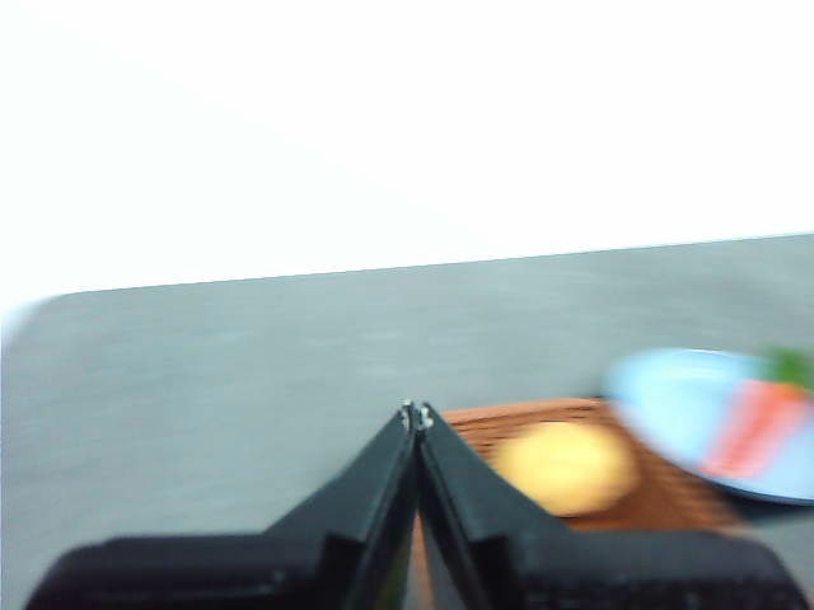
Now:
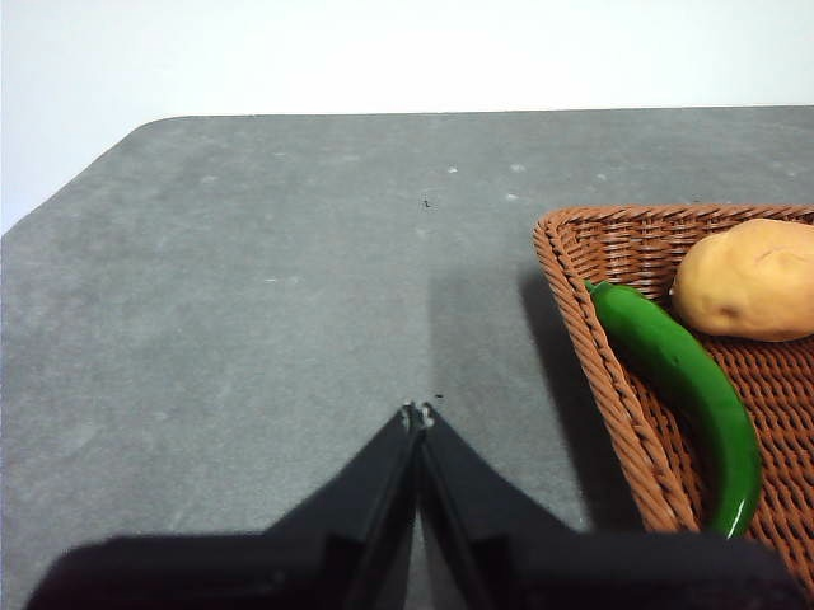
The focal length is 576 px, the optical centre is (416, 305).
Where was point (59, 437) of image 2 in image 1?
out of view
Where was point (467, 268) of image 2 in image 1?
[331, 461]
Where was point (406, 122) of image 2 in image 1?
[273, 290]
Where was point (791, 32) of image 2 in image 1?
[578, 199]
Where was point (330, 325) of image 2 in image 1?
hidden
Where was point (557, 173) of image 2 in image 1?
[404, 342]
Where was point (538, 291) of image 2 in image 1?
hidden
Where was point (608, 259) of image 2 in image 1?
hidden
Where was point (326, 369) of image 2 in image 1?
hidden
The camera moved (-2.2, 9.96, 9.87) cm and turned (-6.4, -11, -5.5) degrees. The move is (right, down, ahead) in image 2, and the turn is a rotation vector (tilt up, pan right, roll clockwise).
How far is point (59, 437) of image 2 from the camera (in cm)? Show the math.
Match in image 1: out of view, so can't triangulate
Depth by eye ≈ 28.1 cm
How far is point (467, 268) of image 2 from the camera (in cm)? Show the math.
Match in image 1: (331, 461)
Lens distortion: small
Without the rotation = (331, 461) rotated by (6.4, 11, 5.5) degrees = (432, 389)
Parallax in y = 389 − 268 = 121 px
Pixels from centre = 389 − 305 = 84 px
Depth = (focal length × move down − pixels from centre × move ahead) ÷ parallax = (576 × 9.96 − 84 × 9.87) ÷ 121 = (5736.96 − 829.08) ÷ 121 = 4907.88 ÷ 121 = 40.6 cm
